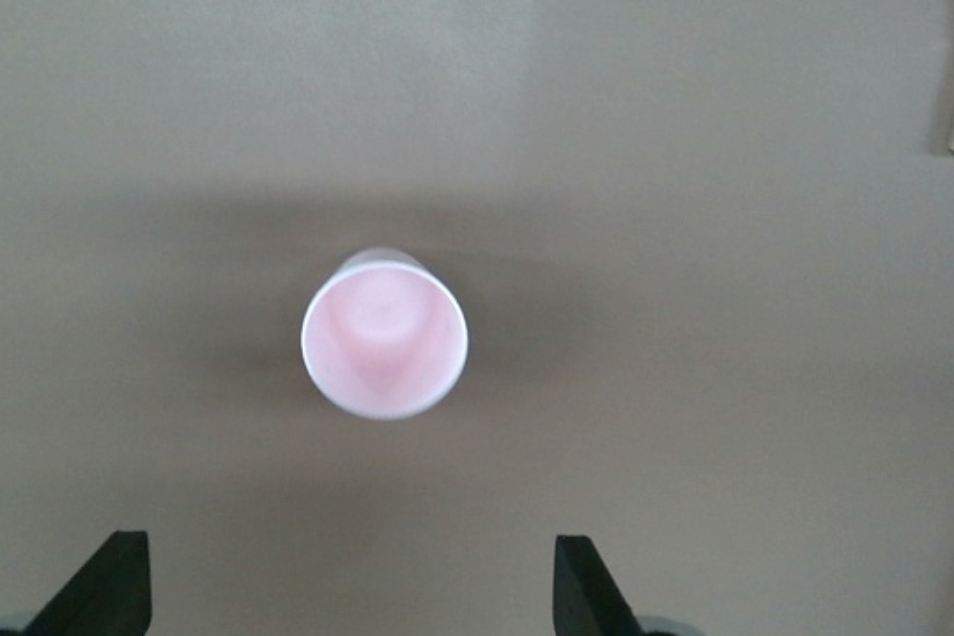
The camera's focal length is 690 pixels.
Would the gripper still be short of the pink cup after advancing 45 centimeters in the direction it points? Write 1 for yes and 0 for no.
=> 0
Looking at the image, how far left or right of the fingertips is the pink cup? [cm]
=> right: 0.1
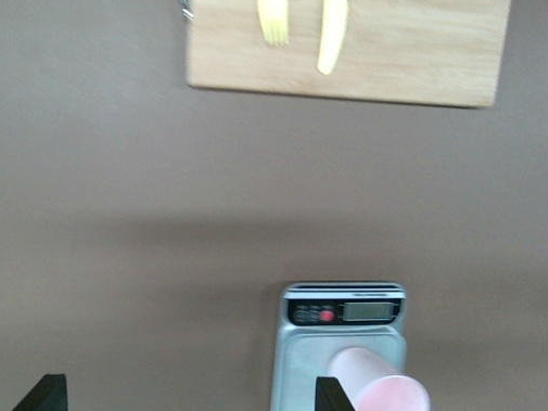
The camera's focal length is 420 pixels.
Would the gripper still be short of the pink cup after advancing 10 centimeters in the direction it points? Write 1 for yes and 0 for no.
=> 1
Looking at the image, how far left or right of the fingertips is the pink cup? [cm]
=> right: 16.8
